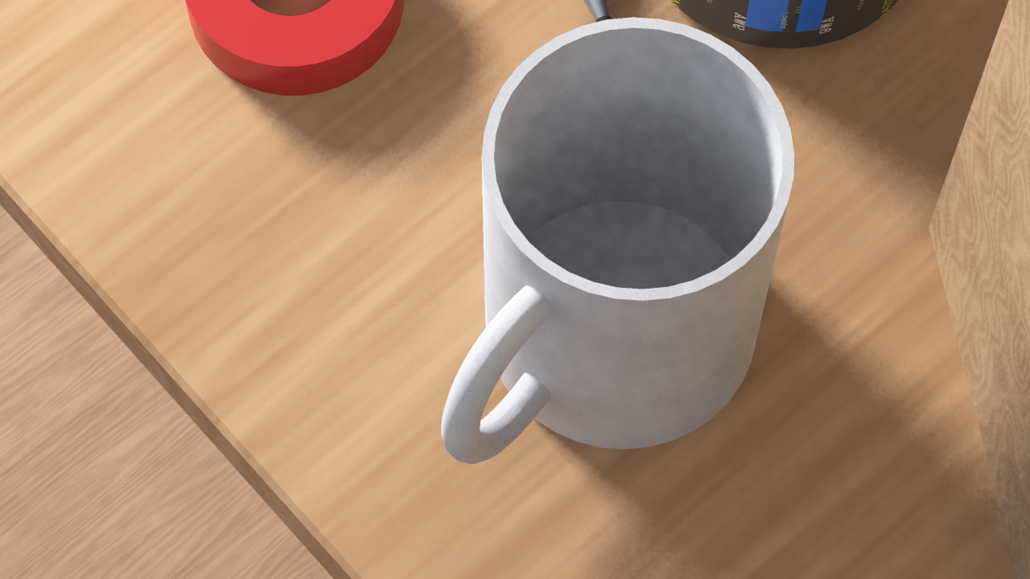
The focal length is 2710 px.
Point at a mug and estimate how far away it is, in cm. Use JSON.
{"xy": [622, 206], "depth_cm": 78.8}
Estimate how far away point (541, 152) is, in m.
0.74
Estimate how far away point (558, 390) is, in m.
0.73
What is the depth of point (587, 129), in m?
0.74
